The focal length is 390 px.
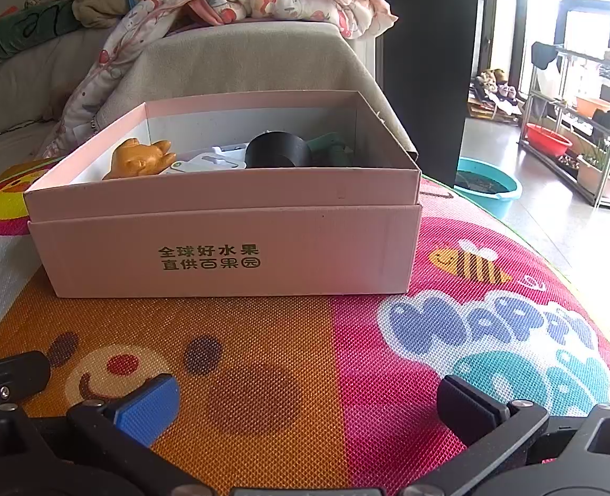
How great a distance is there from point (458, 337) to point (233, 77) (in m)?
0.387

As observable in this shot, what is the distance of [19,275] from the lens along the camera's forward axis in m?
0.215

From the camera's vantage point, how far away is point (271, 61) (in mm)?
418

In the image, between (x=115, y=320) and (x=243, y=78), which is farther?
(x=243, y=78)

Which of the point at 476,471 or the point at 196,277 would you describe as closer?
the point at 476,471

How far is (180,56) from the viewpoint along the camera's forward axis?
0.414 meters

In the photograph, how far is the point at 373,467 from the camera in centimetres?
12.0

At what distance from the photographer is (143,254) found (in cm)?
18.0

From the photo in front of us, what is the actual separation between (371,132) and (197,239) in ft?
0.503

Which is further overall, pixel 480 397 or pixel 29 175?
pixel 29 175

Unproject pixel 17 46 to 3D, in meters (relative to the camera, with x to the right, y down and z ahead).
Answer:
(-0.881, -0.650, 0.854)

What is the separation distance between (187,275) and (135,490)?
0.142 metres

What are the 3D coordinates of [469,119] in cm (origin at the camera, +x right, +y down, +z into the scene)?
(129.5, -104.9, 283.0)

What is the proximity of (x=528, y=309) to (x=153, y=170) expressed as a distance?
23.9 cm

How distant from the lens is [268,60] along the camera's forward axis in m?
0.418

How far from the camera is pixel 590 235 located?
1371 mm

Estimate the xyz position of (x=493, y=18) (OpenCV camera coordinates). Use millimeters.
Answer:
(1667, -2111, 2808)

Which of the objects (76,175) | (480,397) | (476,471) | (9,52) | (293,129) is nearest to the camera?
(476,471)

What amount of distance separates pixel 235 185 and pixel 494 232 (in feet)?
0.648

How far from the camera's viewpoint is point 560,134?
2178 mm

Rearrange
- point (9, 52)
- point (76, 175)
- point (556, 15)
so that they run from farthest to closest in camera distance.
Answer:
point (556, 15), point (9, 52), point (76, 175)

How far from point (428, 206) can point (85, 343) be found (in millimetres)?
244

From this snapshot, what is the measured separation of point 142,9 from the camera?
0.477 meters
